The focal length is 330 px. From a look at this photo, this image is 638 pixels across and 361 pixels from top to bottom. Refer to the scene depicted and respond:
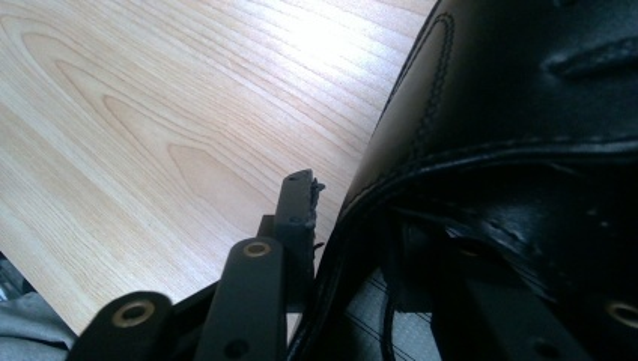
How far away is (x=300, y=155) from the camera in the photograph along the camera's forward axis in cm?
16.2

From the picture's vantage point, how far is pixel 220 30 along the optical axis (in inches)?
7.09

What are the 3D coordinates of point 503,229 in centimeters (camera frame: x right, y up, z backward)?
(4.0, -1.1, -7.1)

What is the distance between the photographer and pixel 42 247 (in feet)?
0.676

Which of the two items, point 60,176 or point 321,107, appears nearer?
point 321,107

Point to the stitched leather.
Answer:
(483, 136)

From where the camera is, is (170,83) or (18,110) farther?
(18,110)

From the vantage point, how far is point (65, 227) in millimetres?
202

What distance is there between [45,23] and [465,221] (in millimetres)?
284

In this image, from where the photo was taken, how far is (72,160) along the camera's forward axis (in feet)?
0.668

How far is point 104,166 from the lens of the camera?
0.644 feet

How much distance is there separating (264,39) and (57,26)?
0.499 ft

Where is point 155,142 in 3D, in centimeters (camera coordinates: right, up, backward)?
(-9.3, 2.2, -18.7)

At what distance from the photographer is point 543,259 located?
2.72 inches

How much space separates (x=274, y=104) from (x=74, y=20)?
0.514 feet

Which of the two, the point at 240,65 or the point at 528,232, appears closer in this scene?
the point at 528,232

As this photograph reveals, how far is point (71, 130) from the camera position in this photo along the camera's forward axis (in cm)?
20.6
